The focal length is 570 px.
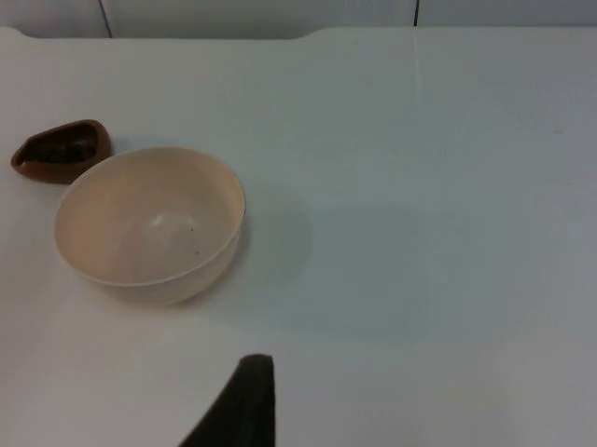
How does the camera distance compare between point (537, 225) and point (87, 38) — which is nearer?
point (537, 225)

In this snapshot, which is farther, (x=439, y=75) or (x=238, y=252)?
(x=439, y=75)

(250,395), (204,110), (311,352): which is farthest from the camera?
(204,110)

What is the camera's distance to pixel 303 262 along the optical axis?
1.586 feet

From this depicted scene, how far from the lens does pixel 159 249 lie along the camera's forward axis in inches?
19.63

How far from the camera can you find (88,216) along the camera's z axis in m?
0.47

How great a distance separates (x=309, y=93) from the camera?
63.9 centimetres

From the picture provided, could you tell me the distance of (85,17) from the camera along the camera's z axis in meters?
0.74

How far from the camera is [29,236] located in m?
0.52

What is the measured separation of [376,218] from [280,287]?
4.46 inches

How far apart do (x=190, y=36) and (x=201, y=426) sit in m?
0.74

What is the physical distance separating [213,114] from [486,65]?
0.32 m

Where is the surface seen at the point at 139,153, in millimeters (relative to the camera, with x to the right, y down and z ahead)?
(-133, -73, 479)

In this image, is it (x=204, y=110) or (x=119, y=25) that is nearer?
(x=204, y=110)

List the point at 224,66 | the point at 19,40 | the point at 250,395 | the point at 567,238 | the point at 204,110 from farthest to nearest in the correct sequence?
1. the point at 19,40
2. the point at 224,66
3. the point at 204,110
4. the point at 567,238
5. the point at 250,395

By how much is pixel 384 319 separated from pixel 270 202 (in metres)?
0.16

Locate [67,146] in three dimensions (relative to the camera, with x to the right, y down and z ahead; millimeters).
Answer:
(-227, -92, 567)

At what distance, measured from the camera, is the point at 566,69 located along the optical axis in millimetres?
650

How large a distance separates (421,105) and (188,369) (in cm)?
37.6

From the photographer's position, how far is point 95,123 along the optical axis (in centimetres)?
56.6

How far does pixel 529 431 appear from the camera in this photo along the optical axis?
15.09 inches

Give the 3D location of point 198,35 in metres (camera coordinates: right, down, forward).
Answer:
(-0.130, -0.269, 0.752)

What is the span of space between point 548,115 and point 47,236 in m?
0.51
